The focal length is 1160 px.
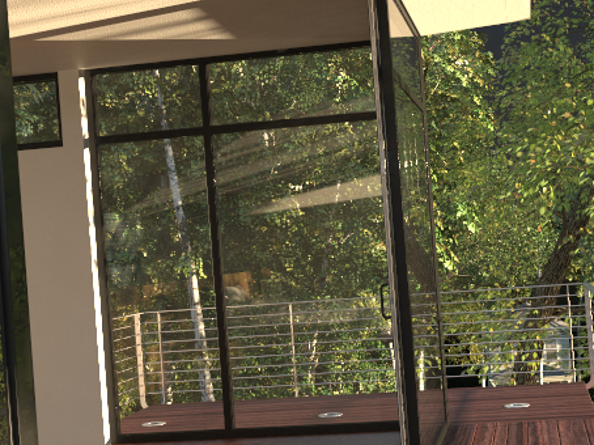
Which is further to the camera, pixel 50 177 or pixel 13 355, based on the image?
pixel 50 177

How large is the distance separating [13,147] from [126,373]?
21.2 ft

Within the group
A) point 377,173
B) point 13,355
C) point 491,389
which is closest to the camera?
point 13,355

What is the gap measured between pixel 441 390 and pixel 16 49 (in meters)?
3.15

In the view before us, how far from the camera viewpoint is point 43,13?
504cm

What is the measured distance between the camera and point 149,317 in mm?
7644

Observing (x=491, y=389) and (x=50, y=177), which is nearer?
(x=50, y=177)

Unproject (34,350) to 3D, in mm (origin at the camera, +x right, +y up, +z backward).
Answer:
(-1726, -841, -7686)

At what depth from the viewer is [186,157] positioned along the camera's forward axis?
7.61m

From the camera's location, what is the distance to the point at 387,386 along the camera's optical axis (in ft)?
24.0

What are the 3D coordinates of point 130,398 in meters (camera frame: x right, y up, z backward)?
(-1.10, -1.16, -7.66)

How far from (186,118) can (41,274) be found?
4.61ft

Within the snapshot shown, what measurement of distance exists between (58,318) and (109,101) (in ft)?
4.82

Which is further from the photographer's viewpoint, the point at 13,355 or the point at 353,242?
the point at 353,242

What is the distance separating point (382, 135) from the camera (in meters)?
5.45

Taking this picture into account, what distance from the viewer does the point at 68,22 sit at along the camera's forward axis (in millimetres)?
5283

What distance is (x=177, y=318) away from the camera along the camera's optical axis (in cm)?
761

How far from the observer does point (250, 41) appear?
6.62m

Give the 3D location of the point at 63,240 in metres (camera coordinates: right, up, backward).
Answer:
(-1.53, -0.12, -7.65)

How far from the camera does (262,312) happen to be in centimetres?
749

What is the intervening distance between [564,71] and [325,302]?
5391 mm

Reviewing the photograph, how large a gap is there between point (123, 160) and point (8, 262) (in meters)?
6.44

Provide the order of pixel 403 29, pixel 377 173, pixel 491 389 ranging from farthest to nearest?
1. pixel 491 389
2. pixel 377 173
3. pixel 403 29
